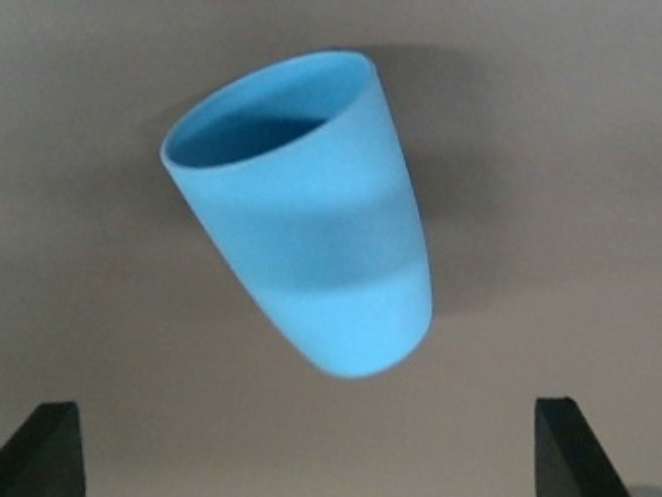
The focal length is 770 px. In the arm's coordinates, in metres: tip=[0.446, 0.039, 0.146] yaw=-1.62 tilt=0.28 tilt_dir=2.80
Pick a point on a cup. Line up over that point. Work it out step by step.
Cup: at (287, 162)
Where the gripper would land: (346, 221)
Error right in the image ≈ -0.017 m
Error up in the image ≈ 0.022 m
Image right, in the arm's axes = (cos(yaw), sin(yaw)) = (cos(-1.62), sin(-1.62)) = (-0.049, -0.999)
Image up, in the arm's axes = (-sin(yaw), cos(yaw)) = (0.999, -0.049)
Move = error right · image right + error up · image up = -0.017 · (-0.049, -0.999) + 0.022 · (0.999, -0.049) = (0.023, 0.016) m
Goal = tip + move = (0.446, 0.039) + (0.023, 0.016) = (0.469, 0.055) m
Distance to move = √(0.023² + 0.016²) = 0.028 m
Lined up already (within 0.02 m)? 0.028 ≥ 0.02, so no
